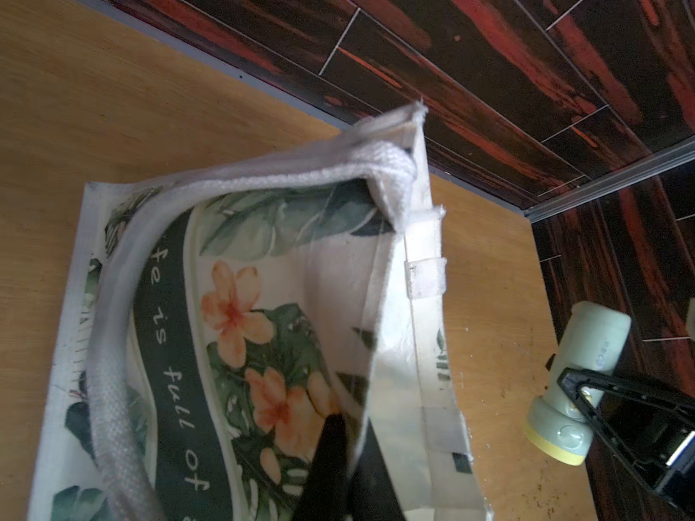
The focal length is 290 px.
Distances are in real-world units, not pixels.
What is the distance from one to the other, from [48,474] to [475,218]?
773mm

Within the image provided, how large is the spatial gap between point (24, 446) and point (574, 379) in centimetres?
44.5

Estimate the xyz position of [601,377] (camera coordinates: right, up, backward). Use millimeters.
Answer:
(207, -89, -244)

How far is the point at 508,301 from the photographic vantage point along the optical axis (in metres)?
0.70

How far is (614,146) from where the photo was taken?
25.62 inches

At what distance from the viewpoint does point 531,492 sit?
0.56 m

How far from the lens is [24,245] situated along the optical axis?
0.806 feet

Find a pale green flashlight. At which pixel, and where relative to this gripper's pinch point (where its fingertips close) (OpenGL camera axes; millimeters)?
[583,361], offset (202, -30, -158)

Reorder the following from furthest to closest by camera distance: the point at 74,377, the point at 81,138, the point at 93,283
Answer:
the point at 81,138 > the point at 93,283 > the point at 74,377

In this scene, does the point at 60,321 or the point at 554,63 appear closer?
the point at 60,321

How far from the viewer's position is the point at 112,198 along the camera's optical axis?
0.957ft

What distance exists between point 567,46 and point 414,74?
213 millimetres

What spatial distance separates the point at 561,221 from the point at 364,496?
3.284ft

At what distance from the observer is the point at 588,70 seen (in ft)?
1.53

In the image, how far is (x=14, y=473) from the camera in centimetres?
21.0

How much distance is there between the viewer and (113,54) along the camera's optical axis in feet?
1.09

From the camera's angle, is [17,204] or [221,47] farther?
[221,47]

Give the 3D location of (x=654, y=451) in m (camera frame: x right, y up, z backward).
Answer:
(0.215, -0.125, -0.209)
